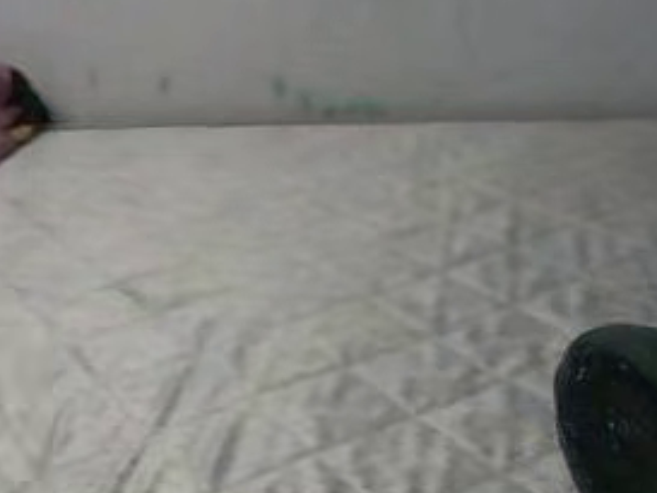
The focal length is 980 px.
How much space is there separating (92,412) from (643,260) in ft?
1.87

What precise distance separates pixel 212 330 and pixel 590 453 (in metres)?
0.86

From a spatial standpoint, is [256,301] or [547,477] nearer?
[547,477]

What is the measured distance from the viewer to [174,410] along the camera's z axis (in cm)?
82.5

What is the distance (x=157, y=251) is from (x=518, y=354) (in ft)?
1.47

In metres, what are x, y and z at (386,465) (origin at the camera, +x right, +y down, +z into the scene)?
(0.042, 0.167, 0.747)

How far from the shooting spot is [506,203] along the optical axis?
117.5cm

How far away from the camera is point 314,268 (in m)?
1.06

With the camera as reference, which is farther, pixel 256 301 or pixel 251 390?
pixel 256 301

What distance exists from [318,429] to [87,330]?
29.4cm

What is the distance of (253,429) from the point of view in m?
0.80

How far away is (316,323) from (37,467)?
30.7 centimetres

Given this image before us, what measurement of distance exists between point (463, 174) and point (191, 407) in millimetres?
576

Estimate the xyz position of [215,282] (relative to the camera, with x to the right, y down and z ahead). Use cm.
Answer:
(-12.3, 3.9, 104.1)

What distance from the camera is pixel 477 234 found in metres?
1.10

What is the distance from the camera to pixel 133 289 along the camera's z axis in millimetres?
1036

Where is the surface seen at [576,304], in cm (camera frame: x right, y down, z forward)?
(23.0, 5.6, 95.3)

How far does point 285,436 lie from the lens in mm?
783

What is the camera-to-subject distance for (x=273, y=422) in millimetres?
804

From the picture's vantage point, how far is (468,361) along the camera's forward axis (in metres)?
0.87
